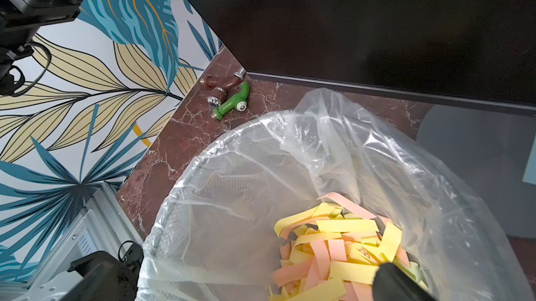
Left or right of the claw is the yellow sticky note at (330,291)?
right
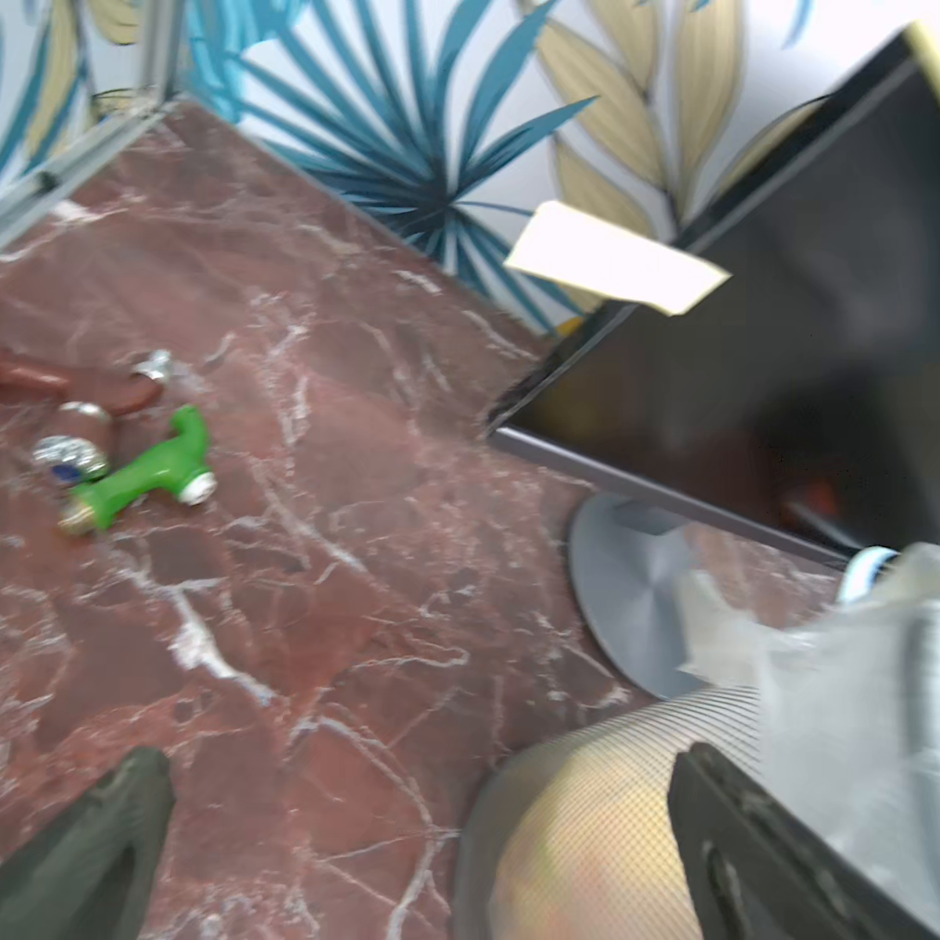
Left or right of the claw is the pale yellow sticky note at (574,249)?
right
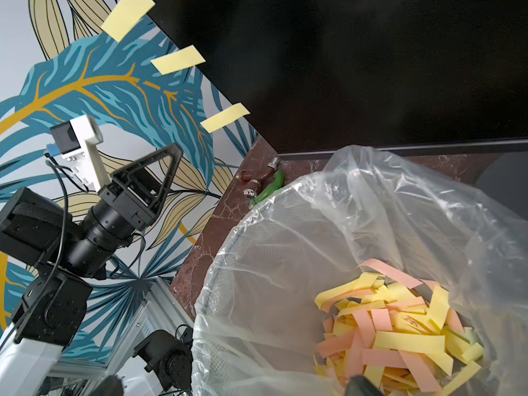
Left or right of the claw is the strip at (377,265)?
right
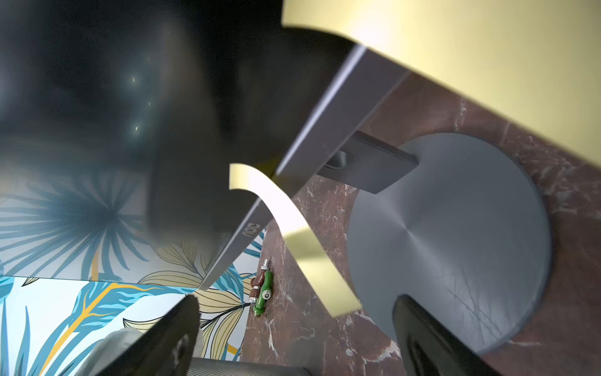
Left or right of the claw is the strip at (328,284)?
right
